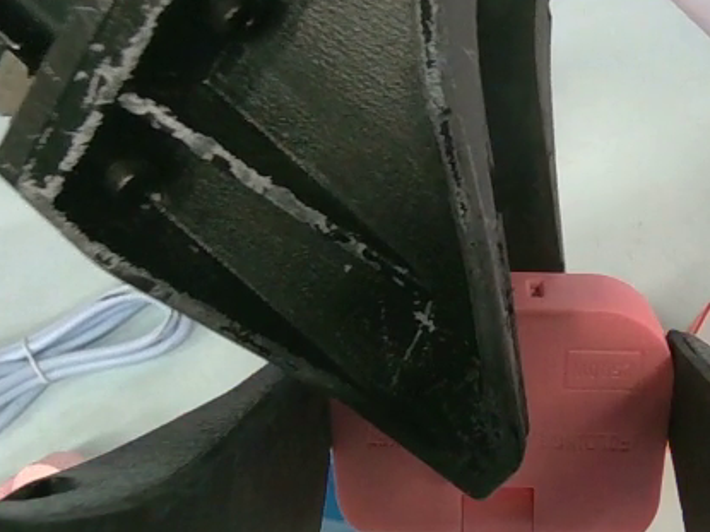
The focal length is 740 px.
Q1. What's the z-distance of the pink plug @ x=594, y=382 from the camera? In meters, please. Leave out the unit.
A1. 0.126

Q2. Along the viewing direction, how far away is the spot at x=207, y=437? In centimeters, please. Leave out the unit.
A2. 9.7

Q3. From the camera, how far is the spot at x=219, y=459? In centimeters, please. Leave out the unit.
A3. 8.9

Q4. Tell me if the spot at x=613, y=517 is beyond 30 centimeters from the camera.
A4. no

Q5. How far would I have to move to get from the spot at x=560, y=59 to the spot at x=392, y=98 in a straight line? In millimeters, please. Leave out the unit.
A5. 580

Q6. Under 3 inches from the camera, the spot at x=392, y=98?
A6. no

